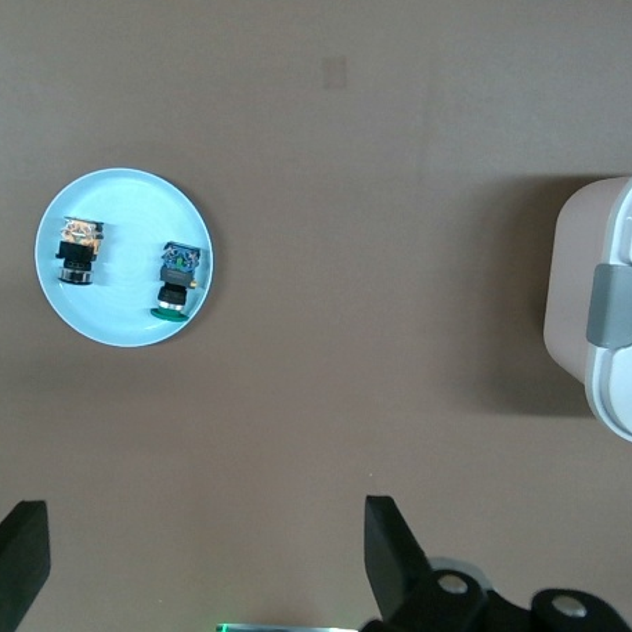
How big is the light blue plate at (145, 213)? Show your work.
True size ~ 18.3 cm
Opposite edges: (124, 169), (124, 346)
Apparent size = 346 - 169 = 177 px
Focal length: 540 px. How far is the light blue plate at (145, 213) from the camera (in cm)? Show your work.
Depth = focal length * true size / apparent size = 540 * 18.3 / 177 = 55.8 cm
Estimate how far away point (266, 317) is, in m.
0.573
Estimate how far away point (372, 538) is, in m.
0.139
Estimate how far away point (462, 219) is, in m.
0.543
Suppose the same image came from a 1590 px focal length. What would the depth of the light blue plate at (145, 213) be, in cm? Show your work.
Depth = focal length * true size / apparent size = 1590 * 18.3 / 177 = 164.4 cm
